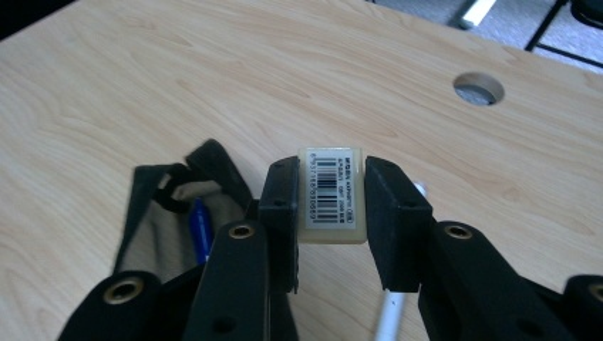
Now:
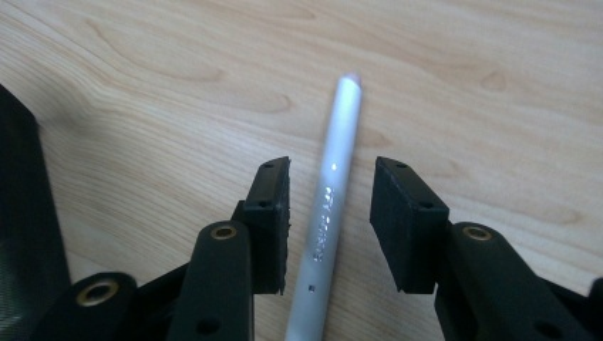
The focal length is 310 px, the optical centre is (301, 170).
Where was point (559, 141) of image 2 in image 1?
[550, 239]
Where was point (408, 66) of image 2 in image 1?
[456, 177]
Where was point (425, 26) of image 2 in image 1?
[469, 150]
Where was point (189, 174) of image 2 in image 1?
hidden
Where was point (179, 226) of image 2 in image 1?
[316, 259]
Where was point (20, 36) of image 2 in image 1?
[219, 129]
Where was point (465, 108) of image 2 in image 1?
[490, 210]
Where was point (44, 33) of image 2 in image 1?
[232, 128]
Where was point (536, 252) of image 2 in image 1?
hidden
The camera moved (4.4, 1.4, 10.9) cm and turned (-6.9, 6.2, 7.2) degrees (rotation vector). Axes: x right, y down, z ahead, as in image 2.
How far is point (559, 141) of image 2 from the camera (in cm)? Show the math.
Match in image 1: (550, 239)
Lens distortion: small
Corrected for the turn = (550, 239) rotated by (6.9, -6.2, -7.2) degrees = (500, 170)
Disparity in x = 500 - 559 = -59 px
Pixels from centre = 500 - 301 = 199 px
Depth = (focal length * move right - pixels from centre * move ahead) / disparity = (310 * 4.4 - 199 * 10.9) / (-59) = (1364 - 2169.1) / (-59) = -805.1 / (-59) = 13.6 cm
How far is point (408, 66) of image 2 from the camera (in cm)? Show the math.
Match in image 1: (456, 177)
Lens distortion: small
Corrected for the turn = (456, 177) rotated by (6.9, -6.2, -7.2) degrees = (415, 123)
Disparity in y = 123 - 66 = 57 px
Pixels from centre = 123 - 170 = -47 px
Depth = (focal length * move down - pixels from centre * move ahead) / disparity = (310 * 1.4 - (-47) * 10.9) / 57 = (434 - (-512.3)) / 57 = 946.3 / 57 = 16.6 cm
